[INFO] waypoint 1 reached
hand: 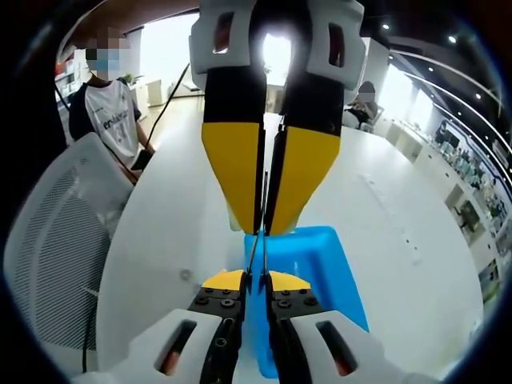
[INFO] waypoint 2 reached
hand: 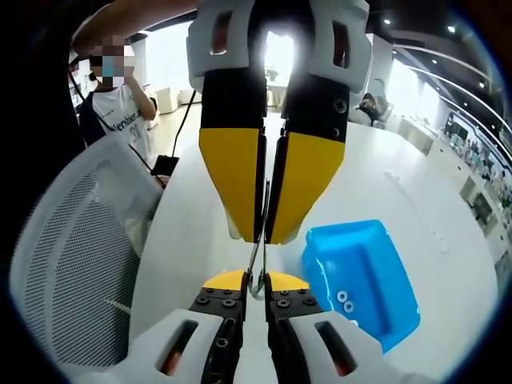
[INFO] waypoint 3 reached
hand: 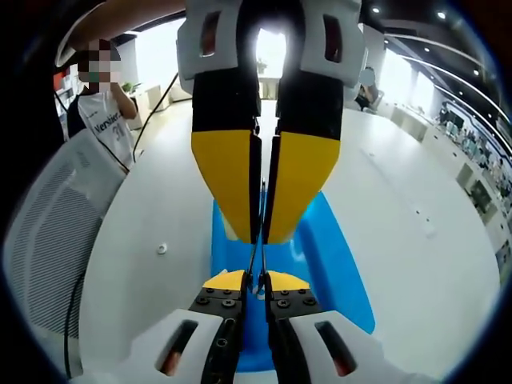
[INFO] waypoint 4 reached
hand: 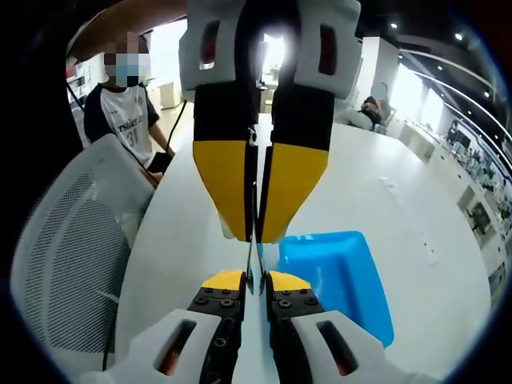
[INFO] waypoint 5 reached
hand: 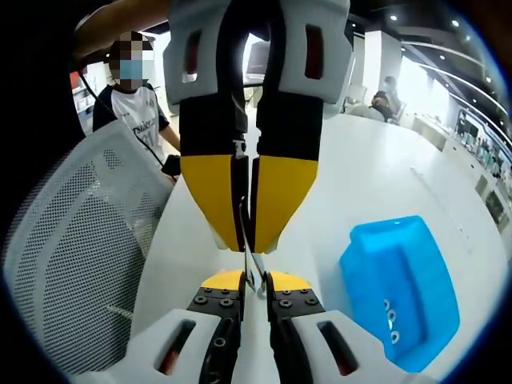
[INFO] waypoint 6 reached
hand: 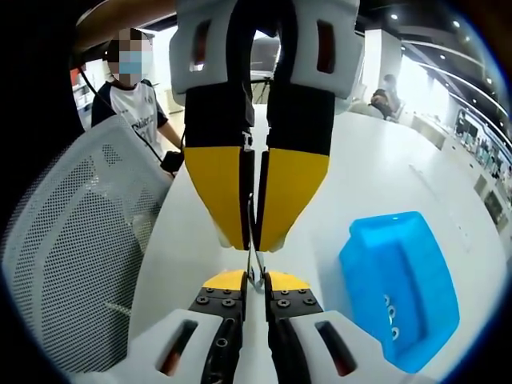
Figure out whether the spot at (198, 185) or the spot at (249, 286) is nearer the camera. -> the spot at (198, 185)
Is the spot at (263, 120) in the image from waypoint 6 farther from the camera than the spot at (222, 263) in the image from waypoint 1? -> yes
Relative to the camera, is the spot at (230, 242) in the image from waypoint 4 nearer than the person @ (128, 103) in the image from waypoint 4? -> yes
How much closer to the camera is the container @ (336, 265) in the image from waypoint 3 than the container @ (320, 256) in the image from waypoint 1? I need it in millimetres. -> 80mm
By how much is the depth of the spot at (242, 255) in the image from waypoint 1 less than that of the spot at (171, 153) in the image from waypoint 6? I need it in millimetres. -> 549mm
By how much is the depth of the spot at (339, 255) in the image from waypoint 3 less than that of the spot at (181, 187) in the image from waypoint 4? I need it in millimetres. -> 176mm
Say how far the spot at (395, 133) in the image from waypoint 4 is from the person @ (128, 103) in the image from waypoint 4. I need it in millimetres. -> ~3325mm
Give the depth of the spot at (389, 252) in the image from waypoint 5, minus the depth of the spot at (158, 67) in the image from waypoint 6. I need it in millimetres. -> -2638mm
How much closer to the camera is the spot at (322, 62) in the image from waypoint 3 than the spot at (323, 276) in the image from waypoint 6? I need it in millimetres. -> 109mm
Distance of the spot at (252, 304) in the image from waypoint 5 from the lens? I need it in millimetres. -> ~136mm
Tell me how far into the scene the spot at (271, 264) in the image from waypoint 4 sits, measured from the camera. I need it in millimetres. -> ~220mm
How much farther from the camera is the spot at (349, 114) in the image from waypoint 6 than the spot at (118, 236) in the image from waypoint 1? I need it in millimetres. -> 413mm
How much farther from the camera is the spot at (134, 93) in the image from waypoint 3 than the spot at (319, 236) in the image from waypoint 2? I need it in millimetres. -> 2256mm
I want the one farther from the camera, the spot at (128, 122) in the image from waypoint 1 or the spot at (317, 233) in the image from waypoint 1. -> the spot at (128, 122) in the image from waypoint 1
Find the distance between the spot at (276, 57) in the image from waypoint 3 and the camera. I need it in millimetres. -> ~2381mm
